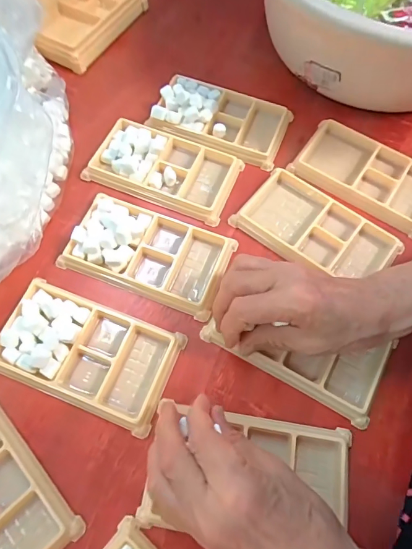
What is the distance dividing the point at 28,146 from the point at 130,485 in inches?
11.40

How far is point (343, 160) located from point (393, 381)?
221mm

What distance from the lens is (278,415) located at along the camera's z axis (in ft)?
0.960

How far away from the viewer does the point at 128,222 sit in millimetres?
350

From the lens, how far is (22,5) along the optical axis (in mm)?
366

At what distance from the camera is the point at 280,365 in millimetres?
297

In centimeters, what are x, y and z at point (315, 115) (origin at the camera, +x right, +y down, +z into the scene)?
(11.7, -17.0, 42.0)

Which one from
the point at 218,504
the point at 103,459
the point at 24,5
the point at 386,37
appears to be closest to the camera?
the point at 218,504

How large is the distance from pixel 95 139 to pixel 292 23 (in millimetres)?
218

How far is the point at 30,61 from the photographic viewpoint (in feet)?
1.309

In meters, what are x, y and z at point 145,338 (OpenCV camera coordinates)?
(-0.048, 0.051, 0.311)

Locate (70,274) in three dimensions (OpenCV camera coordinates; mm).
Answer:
(-116, 0, 335)

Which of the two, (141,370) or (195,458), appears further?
(141,370)

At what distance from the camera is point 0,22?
14.02 inches

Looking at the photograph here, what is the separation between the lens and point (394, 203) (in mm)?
379

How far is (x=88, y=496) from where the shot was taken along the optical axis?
0.875 ft

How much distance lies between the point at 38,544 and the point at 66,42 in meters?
0.468

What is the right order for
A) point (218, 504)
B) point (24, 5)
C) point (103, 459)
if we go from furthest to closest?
1. point (24, 5)
2. point (103, 459)
3. point (218, 504)

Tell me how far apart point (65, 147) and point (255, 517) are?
0.345 metres

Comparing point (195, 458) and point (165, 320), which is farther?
point (165, 320)

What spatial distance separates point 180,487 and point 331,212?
0.870 feet

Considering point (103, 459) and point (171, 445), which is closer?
point (171, 445)

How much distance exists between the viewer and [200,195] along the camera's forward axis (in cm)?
37.5
